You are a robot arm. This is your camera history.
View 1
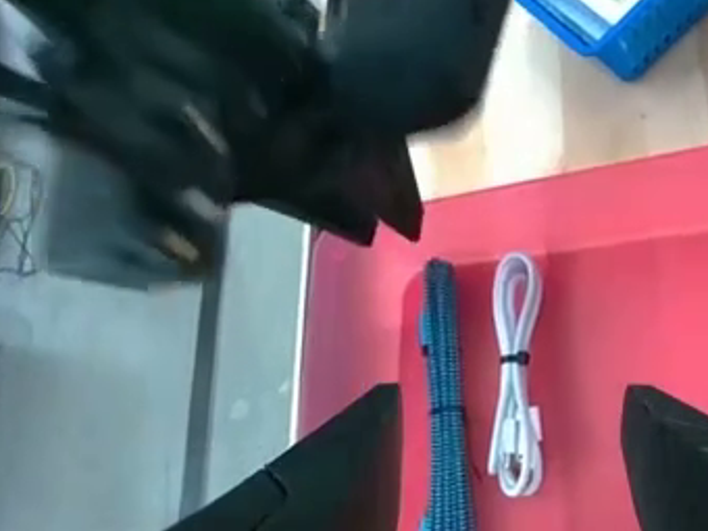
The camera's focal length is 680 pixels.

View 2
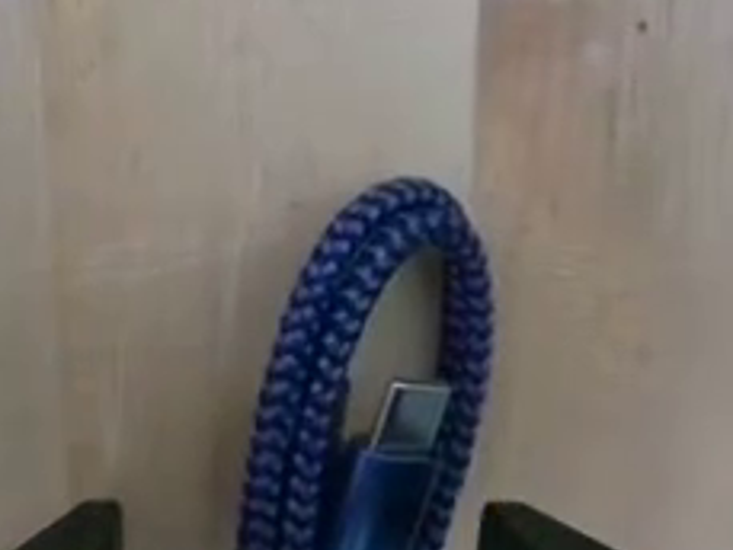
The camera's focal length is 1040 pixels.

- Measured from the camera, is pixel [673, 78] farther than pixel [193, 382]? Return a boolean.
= True
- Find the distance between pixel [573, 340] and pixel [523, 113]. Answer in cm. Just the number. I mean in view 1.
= 13.5
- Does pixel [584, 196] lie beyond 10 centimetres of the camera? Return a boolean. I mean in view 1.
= True
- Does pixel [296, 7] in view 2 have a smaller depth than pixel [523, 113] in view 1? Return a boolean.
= True
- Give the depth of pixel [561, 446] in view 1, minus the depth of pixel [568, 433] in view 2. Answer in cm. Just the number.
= 18.5
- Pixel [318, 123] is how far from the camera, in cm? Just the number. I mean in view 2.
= 10.1
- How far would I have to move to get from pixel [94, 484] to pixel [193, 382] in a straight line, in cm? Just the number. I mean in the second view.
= 1.4
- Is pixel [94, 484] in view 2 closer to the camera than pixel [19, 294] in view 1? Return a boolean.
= True
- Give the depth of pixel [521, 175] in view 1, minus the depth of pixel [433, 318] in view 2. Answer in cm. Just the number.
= 25.4
